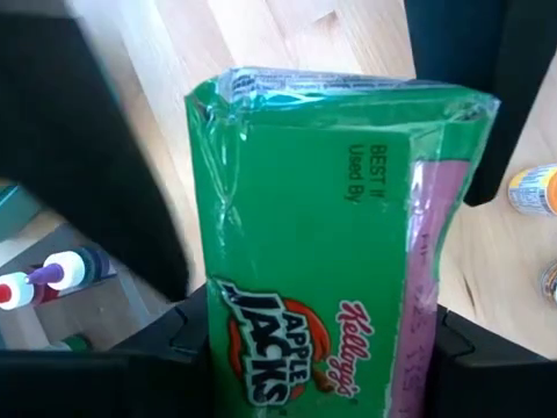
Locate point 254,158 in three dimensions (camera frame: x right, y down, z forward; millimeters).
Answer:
(-3, -7, 49)

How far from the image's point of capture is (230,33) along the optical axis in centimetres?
33.5

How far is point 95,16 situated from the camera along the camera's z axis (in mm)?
369

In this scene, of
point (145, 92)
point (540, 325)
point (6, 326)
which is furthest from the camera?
point (6, 326)

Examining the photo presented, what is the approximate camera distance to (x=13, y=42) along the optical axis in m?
0.05

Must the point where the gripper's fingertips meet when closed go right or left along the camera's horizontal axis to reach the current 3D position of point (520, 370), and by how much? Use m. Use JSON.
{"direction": "right", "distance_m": 0.023}

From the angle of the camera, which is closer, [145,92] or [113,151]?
[113,151]

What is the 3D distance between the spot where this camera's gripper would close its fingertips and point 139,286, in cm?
29.7

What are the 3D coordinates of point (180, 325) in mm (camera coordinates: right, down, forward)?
(-18, 21, 67)

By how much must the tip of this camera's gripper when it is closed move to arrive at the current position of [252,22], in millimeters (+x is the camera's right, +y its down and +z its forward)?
(-29, -184, 221)

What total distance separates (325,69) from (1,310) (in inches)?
17.27

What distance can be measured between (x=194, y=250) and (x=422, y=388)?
0.31 meters

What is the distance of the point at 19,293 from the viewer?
0.928ft

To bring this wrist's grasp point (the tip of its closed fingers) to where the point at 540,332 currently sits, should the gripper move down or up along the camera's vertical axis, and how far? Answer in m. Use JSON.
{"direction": "down", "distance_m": 0.073}

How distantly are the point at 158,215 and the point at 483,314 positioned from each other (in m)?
0.30

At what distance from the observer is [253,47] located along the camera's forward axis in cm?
33.1

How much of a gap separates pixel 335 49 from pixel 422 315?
300 millimetres

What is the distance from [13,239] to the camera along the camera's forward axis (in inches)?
15.95

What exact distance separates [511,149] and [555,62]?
28.4cm

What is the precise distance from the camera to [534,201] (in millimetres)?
243

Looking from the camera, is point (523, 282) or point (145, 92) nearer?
point (523, 282)

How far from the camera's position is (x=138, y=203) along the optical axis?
6.2 centimetres

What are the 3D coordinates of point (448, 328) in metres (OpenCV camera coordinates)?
(0.030, 0.021, 0.068)

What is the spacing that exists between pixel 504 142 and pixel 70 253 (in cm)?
29.7

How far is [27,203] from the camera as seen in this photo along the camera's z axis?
34.8cm

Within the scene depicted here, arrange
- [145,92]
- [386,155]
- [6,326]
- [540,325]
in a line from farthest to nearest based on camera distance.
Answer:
[6,326]
[145,92]
[540,325]
[386,155]

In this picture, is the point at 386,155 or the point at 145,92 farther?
the point at 145,92
